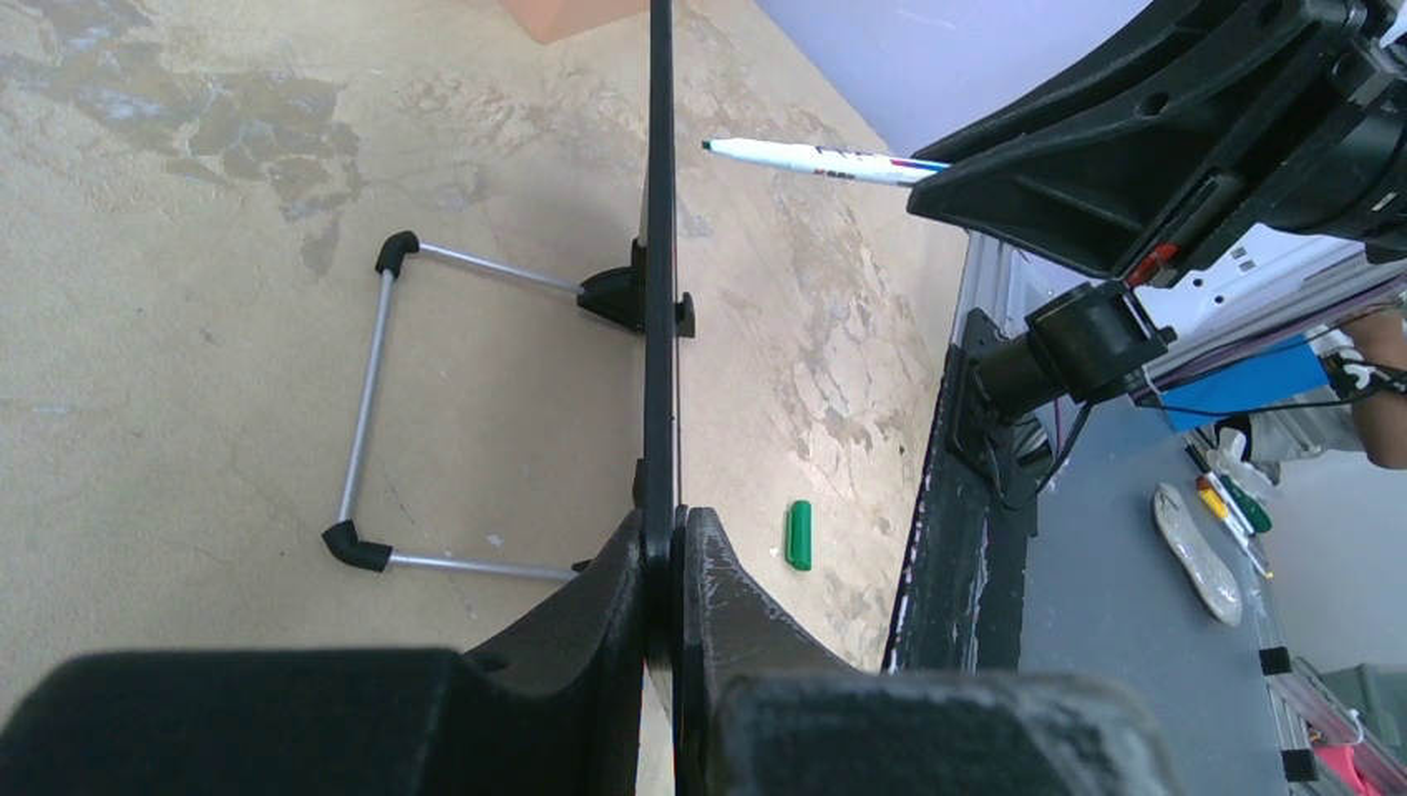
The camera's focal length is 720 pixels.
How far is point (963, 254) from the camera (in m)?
0.762
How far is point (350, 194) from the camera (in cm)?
33.6
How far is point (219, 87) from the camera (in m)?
0.318
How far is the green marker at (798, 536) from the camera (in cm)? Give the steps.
Physical size ≈ 4.1 cm
Edges: (798, 501), (798, 569)
Apparent size = 569 − 501 = 68 px
Depth = focal length × physical size ÷ apparent size = 720 × 4.1 ÷ 68 = 43.4 cm
